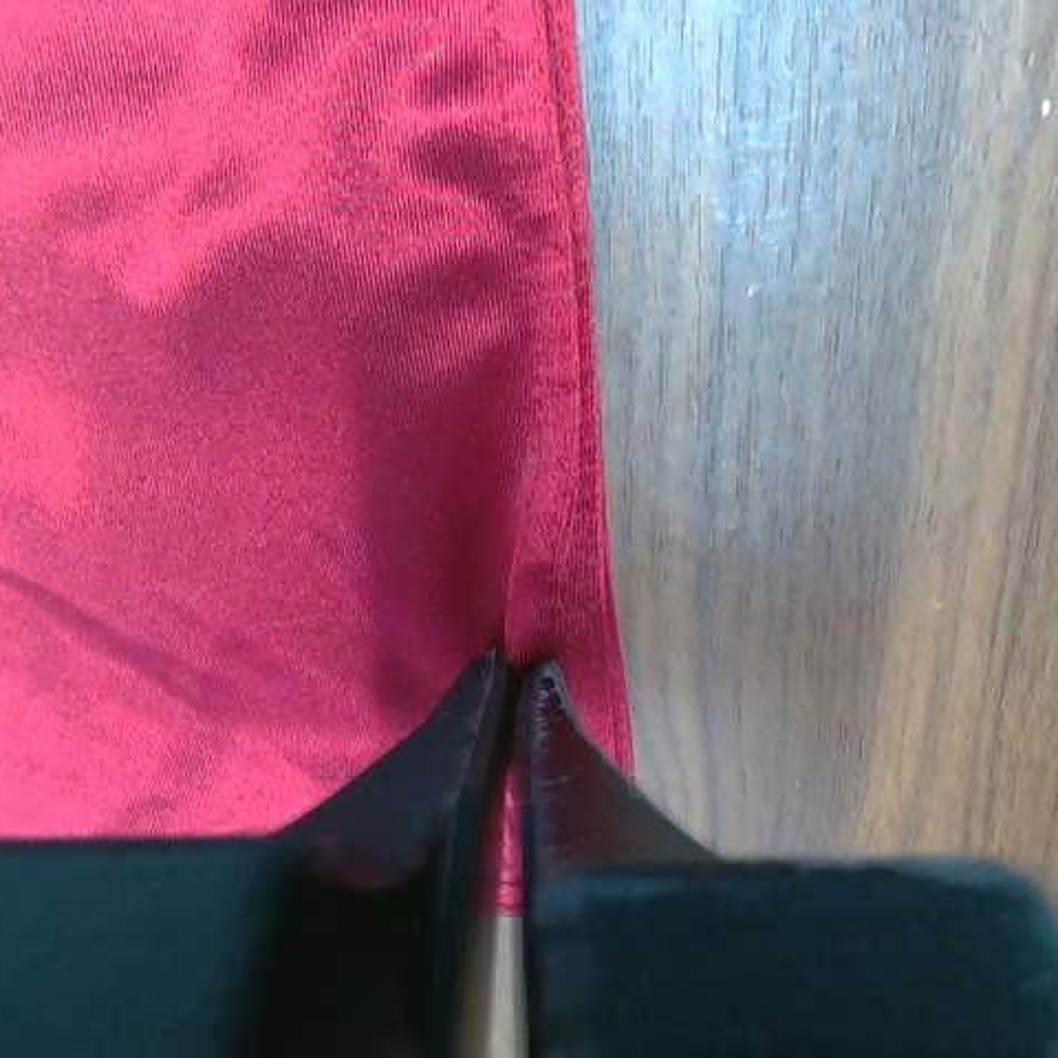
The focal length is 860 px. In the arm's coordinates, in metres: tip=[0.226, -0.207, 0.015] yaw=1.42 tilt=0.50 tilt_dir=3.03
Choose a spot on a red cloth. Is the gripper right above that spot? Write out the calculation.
Red cloth: pixel (223, 446)
Where the gripper would land: (517, 660)
Offset right in the picture ≈ -0.047 m
Offset up in the picture ≈ 0.039 m
Picture right, in the arm's axes = (cos(yaw), sin(yaw)) = (cos(1.42), sin(1.42)) = (0.150, 0.989)
Picture up, in the arm's axes = (-sin(yaw), cos(yaw)) = (-0.989, 0.150)
Move = offset right * picture right + offset up * picture up = -0.047 * (0.150, 0.989) + 0.039 * (-0.989, 0.150) = (-0.046, -0.041) m
Goal = tip + move = (0.226, -0.207) + (-0.046, -0.041) = (0.180, -0.248) m
Distance to move = sqrt((-0.046)^2 + (-0.041)^2) = 0.062 m
Lined up (within 0.02 m)? 0.062 >= 0.02, so no
